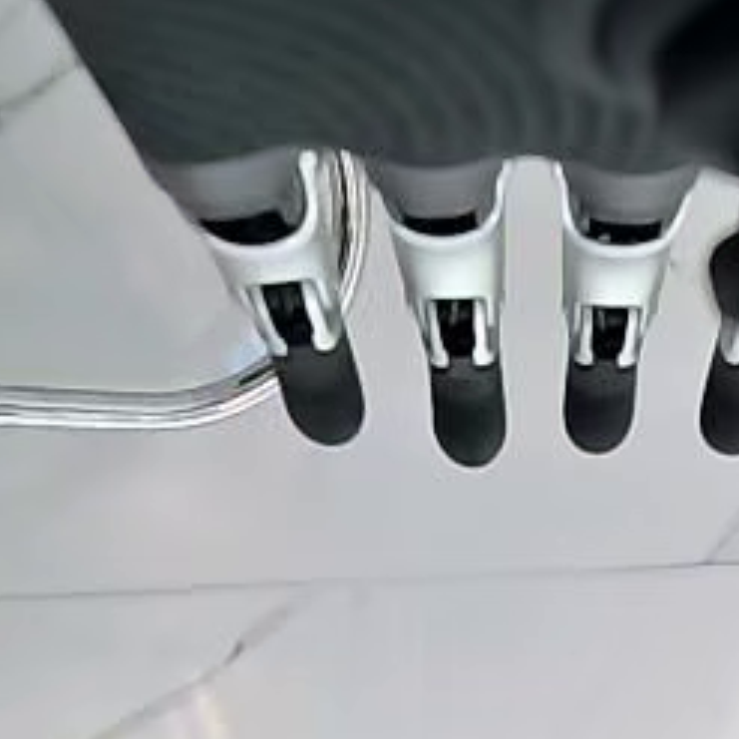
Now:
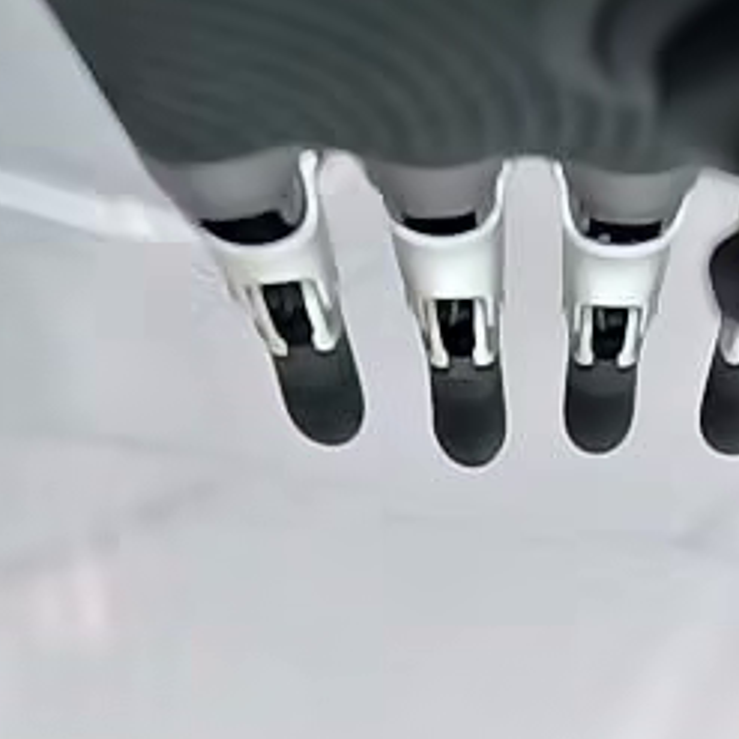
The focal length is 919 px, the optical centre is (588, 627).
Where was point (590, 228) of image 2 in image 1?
on the gripper
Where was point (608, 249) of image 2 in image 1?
on the gripper
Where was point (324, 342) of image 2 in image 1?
on the gripper
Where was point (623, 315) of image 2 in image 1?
on the gripper
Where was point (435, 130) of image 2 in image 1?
on the gripper
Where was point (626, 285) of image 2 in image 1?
on the gripper
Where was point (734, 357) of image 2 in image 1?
on the gripper
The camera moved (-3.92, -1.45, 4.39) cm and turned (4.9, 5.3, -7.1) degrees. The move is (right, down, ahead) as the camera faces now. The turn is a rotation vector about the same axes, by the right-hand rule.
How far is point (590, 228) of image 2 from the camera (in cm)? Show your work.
Match in image 1: it moves with the camera, so can't triangulate
Depth by eye: about 14.6 cm
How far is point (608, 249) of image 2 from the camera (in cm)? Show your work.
Match in image 1: it moves with the camera, so can't triangulate
Depth by eye: about 14.9 cm
